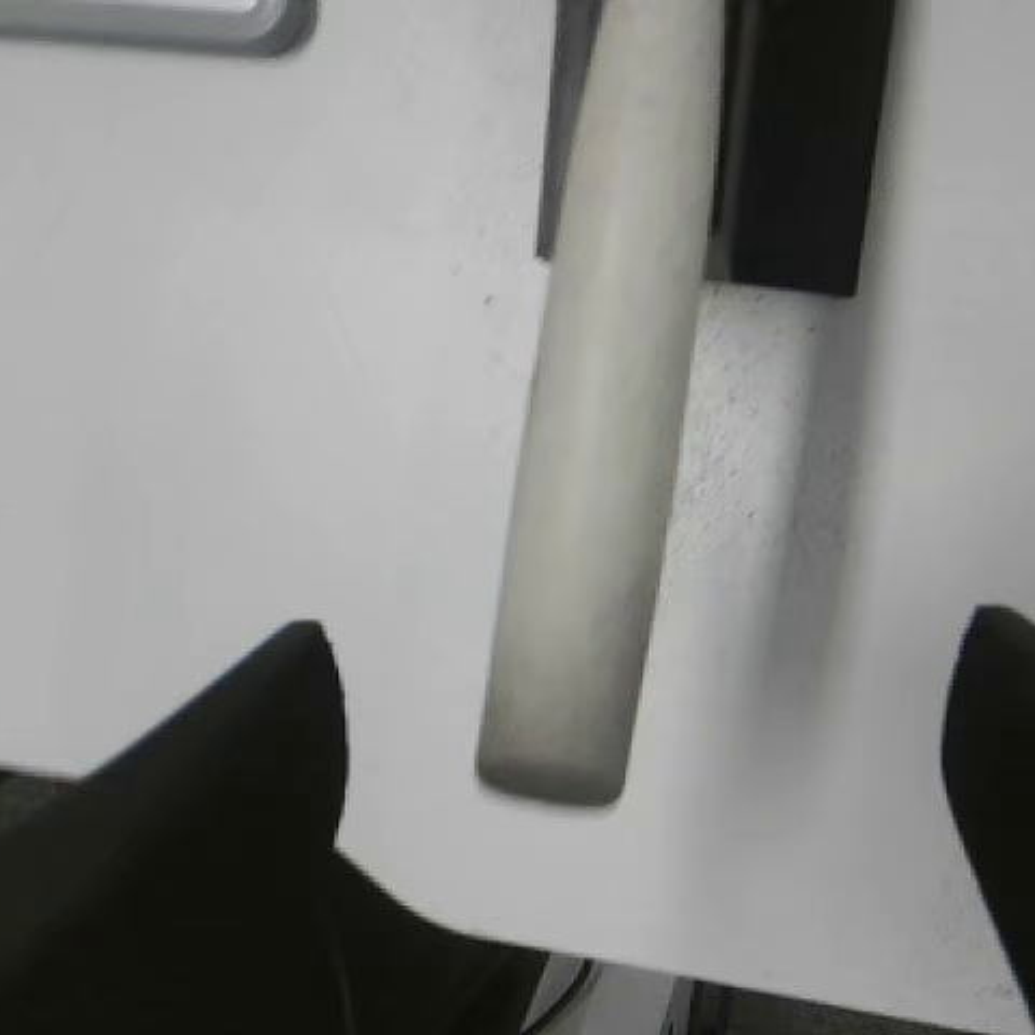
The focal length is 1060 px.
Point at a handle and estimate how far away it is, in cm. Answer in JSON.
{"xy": [600, 451], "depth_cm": 11.6}
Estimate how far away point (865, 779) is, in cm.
26.7
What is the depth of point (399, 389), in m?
0.267
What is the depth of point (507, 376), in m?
0.264
